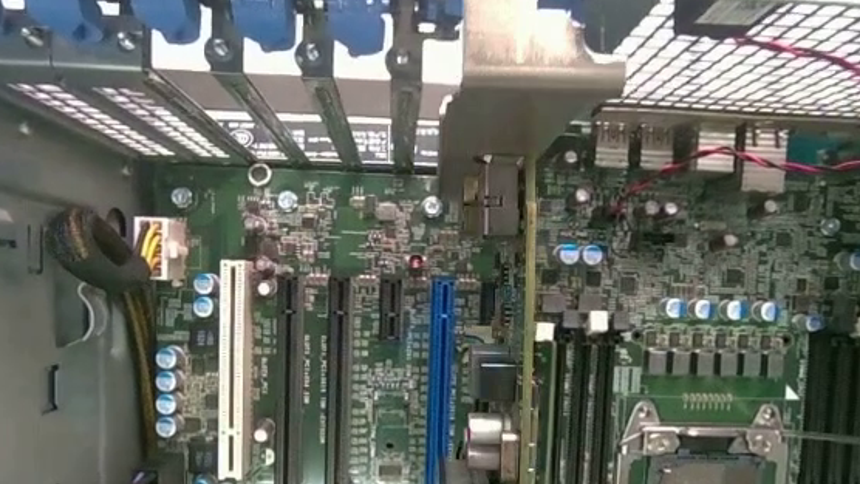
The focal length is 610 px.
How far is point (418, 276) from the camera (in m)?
0.250
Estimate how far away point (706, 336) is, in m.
0.258
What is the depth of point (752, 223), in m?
0.256
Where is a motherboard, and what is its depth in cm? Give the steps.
Location: (341, 322)
Edges: (158, 357), (806, 366)
Apparent size = sqrt((806 - 158)^2 + (366 - 357)^2) = 648 px
Physical size ≈ 27.0 cm
Distance = focal length * physical size / apparent size = 610 * 27.0 / 648 = 25.4 cm
